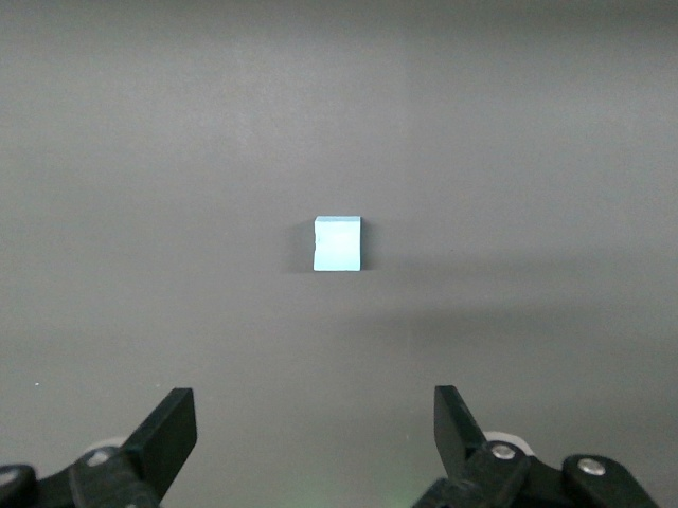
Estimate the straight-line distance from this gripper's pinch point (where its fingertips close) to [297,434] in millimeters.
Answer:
512

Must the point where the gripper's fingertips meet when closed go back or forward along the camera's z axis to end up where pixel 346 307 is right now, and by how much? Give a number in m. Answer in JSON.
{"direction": "forward", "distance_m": 0.418}

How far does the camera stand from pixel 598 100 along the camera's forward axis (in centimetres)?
51.4

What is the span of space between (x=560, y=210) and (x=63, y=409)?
0.787 meters

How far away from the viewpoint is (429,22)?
0.501 m

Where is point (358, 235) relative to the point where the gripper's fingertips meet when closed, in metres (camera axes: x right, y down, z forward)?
(0.030, -0.090, 0.331)

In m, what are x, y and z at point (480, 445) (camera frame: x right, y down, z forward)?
(0.038, 0.052, 0.113)

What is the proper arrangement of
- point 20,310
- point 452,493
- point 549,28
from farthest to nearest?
point 20,310
point 549,28
point 452,493

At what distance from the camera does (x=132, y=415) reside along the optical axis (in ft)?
2.063

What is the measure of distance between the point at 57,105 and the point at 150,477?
585mm

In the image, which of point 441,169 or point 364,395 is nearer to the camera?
point 441,169

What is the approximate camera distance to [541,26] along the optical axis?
1.635ft

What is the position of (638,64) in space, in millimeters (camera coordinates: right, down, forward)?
(366, -241, 504)

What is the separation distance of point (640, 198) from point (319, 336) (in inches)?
18.58

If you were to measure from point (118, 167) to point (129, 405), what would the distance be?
358 mm

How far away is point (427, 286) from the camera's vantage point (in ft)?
1.879

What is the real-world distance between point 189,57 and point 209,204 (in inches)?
7.36

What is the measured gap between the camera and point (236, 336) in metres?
0.596

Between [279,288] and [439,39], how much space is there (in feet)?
1.259

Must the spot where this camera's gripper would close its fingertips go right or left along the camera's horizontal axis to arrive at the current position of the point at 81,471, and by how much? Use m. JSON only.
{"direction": "left", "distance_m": 0.055}

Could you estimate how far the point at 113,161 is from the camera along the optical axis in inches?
21.53

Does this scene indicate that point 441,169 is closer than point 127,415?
Yes

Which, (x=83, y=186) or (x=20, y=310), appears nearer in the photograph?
(x=83, y=186)

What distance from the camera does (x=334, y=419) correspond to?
0.621 meters

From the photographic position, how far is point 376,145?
21.04 inches

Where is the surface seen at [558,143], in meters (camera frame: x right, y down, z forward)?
(0.280, -0.149, 0.527)

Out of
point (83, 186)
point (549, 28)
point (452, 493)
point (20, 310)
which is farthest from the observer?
point (20, 310)
